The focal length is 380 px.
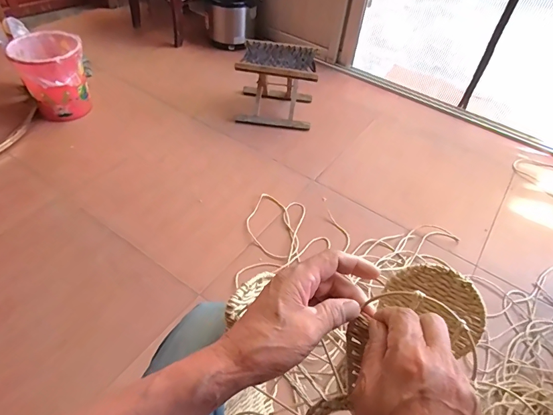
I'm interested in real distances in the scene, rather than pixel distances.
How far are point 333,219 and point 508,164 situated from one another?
0.78 metres

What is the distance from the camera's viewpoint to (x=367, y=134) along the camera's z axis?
1.55 meters

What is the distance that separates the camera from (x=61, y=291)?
1.00m

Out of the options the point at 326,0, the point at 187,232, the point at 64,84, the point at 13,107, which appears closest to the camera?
the point at 187,232

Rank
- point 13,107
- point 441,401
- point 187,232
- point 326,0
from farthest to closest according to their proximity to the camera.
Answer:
point 326,0 → point 13,107 → point 187,232 → point 441,401

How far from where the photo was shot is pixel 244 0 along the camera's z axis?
1822mm

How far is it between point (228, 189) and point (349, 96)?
2.579 feet

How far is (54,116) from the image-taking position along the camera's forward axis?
1428 millimetres

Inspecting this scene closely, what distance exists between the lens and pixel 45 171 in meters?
1.26

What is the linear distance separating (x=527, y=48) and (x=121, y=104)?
161.2 cm

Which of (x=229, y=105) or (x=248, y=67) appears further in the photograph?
(x=229, y=105)

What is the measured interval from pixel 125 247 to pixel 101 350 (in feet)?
1.02

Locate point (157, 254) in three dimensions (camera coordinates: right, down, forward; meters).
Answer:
(-0.345, 0.137, 1.098)

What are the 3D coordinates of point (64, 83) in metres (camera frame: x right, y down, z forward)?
(-0.743, -0.436, 1.325)

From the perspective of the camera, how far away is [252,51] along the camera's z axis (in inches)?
57.86

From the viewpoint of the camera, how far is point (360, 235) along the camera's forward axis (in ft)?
3.90

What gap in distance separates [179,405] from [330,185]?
1116 millimetres

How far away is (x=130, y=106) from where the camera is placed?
1.51m

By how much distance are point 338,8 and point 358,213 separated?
107.6 cm

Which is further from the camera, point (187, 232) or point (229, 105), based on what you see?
point (229, 105)

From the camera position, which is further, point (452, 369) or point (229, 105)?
point (229, 105)

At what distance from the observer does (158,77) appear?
1.68m

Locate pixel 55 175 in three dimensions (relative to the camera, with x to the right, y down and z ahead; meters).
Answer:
(-0.737, -0.108, 1.258)
